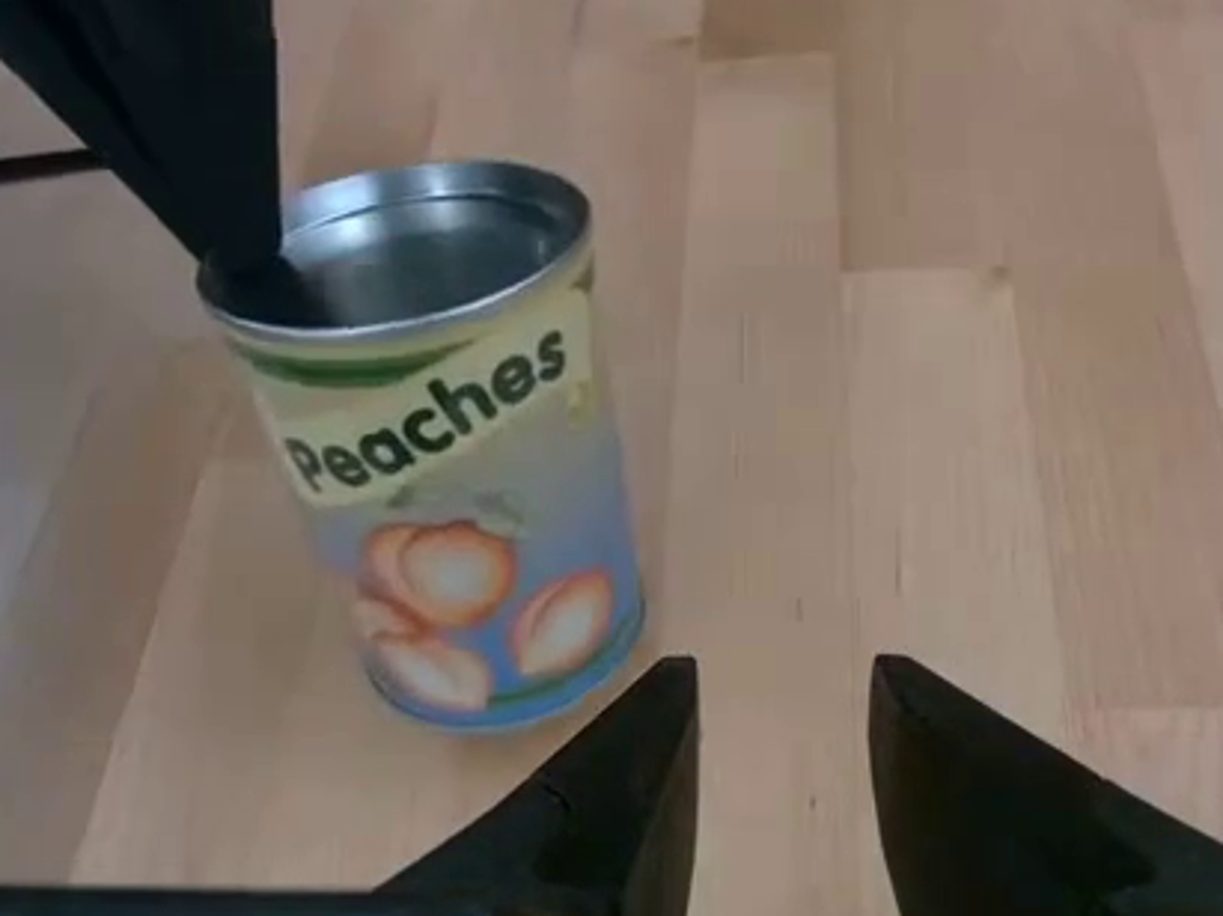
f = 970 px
**How long is the can please? (in centimetres) Just the number.**
11

**If I'm looking through this camera, how far away is the yellow-green label? (in centimetres) Just the number.**
16

**How wide must the gripper open to fit around the can? (in centimetres) Just the number.**
6

**Calculate the distance from the yellow-green label at (373, 420) to the can at (415, 322). (in centimetres) Just the number.**
2

